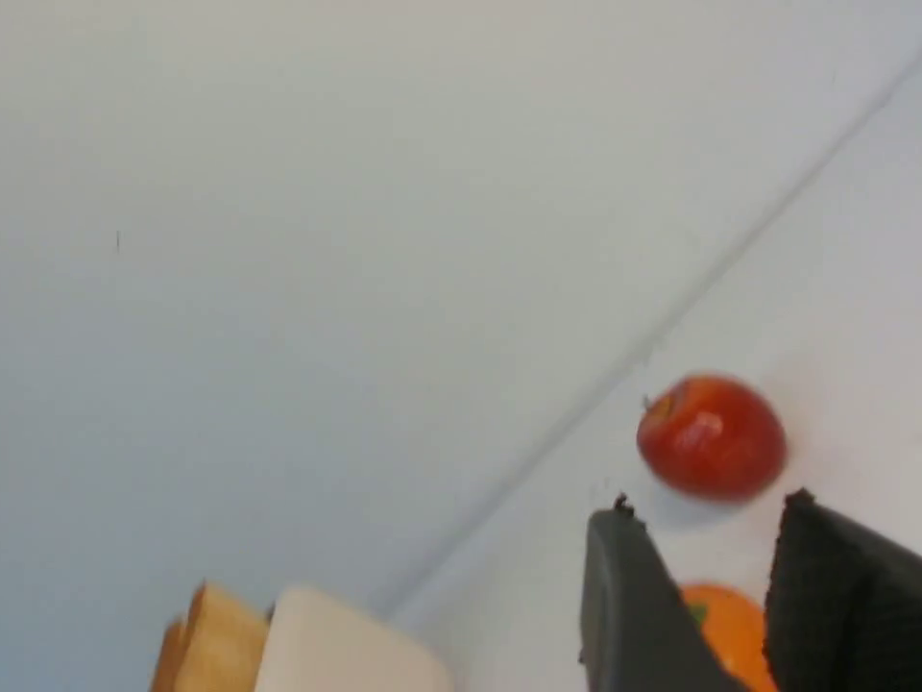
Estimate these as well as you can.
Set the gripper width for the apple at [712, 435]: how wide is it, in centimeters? 7.4 centimeters
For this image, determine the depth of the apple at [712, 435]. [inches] 19.2 inches
